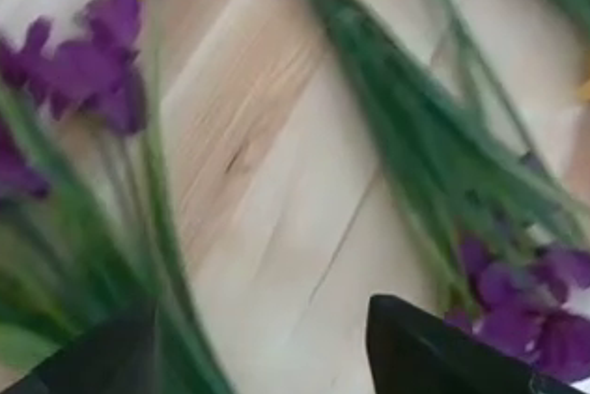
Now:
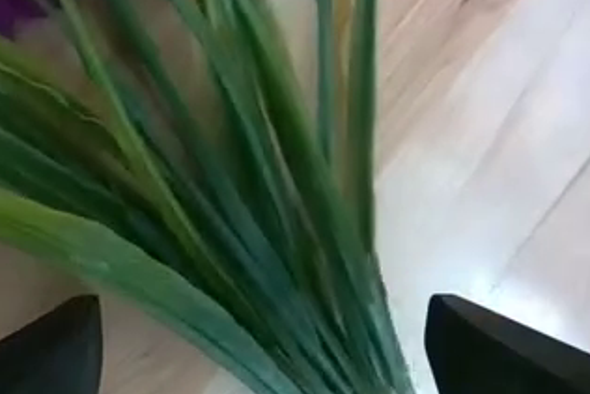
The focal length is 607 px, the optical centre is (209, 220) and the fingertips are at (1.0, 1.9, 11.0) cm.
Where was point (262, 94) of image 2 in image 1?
[108, 245]
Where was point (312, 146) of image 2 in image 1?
[143, 269]
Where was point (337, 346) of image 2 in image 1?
[180, 384]
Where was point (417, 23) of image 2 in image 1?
[200, 188]
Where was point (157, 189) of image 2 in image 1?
[49, 306]
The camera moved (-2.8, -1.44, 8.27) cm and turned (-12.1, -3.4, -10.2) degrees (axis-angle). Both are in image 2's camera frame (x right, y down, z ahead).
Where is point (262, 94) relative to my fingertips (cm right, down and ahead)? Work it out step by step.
Match in image 1: (108, 245)
Lens distortion: small
Without the rotation = (108, 245) rotated by (12.1, 3.4, 10.2) degrees = (152, 101)
Shift in x = 152 - 262 = -110 px
Pixels from centre = 152 - 209 = -57 px
Depth = (focal length * move right - pixels from centre * move ahead) / shift = (607 * (-2.8) - (-57) * 8.27) / (-110) = (-1699.6 - (-471.39)) / (-110) = -1228.21 / (-110) = 11.2 cm
Right of the camera = (x - centre x) * depth / focal length = (262 - 209) * 11.2 / 607 = 1.0 cm
Down from the camera = (y - centre y) * depth / focal length = (94 - 220) * 11.2 / 607 = -2.3 cm
Offset = (right, down, depth) - fingertips = (1.0, -2.3, 11.2) - (1.0, 1.9, 11.0) = (0.0, -4.2, 0.2) cm
If I closed now, would that point be between the fingertips? no
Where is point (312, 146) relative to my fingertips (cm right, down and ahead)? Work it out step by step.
Match in image 1: (143, 269)
Lens distortion: small
Without the rotation = (143, 269) rotated by (12.1, 3.4, 10.2) degrees = (183, 132)
Shift in x = 183 - 312 = -129 px
Pixels from centre = 183 - 209 = -26 px
Depth = (focal length * move right - pixels from centre * move ahead) / shift = (607 * (-2.8) - (-26) * 8.27) / (-129) = (-1699.6 - (-215.02)) / (-129) = -1484.58 / (-129) = 11.5 cm
Right of the camera = (x - centre x) * depth / focal length = (312 - 209) * 11.5 / 607 = 2.0 cm
Down from the camera = (y - centre y) * depth / focal length = (146 - 220) * 11.5 / 607 = -1.4 cm
Offset = (right, down, depth) - fingertips = (2.0, -1.4, 11.5) - (1.0, 1.9, 11.0) = (1.0, -3.3, 0.5) cm
If I closed now, would that point be between the fingertips? no
